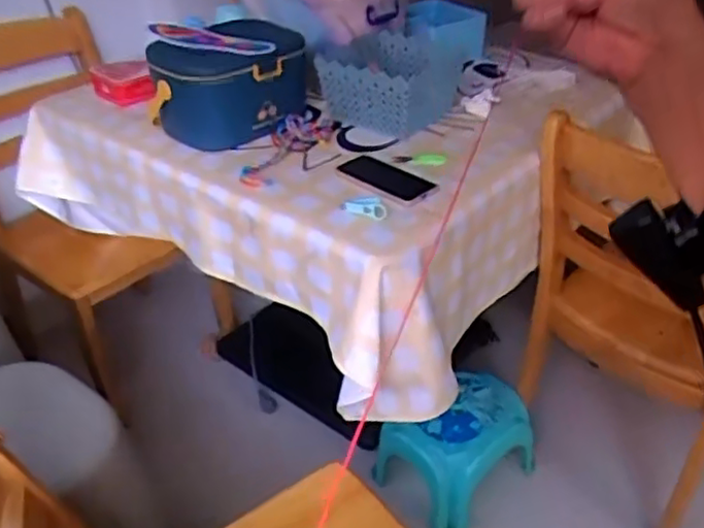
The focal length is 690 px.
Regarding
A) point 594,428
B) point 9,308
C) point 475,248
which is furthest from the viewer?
point 9,308

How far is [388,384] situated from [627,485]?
0.903m

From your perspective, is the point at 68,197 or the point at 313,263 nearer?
the point at 313,263

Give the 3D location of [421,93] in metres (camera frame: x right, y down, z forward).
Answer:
(0.131, -0.323, 1.298)

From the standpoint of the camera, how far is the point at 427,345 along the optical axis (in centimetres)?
104.2

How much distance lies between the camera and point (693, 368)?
134.0cm

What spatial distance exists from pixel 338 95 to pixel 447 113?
24.3cm

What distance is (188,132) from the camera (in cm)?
127.0

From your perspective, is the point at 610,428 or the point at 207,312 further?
the point at 207,312

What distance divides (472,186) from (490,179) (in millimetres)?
50

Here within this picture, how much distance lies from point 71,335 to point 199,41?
113.4 centimetres

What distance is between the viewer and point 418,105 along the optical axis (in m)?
1.311

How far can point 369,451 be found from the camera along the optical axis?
5.674 feet

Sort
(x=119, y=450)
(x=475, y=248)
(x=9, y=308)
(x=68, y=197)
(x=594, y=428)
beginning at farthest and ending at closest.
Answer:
(x=9, y=308) > (x=594, y=428) > (x=68, y=197) > (x=475, y=248) > (x=119, y=450)

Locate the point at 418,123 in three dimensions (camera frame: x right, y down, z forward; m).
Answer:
(0.129, -0.270, 1.319)

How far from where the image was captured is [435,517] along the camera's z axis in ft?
4.920

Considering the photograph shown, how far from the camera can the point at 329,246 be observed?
3.352ft

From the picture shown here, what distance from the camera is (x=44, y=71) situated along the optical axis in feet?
5.787

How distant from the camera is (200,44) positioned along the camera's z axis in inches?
50.07

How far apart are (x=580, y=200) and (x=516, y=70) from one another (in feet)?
1.421

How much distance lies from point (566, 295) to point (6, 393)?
108.7 centimetres

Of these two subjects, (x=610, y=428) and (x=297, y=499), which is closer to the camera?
(x=297, y=499)

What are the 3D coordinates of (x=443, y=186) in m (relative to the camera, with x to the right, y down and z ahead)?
(0.153, -0.130, 1.144)
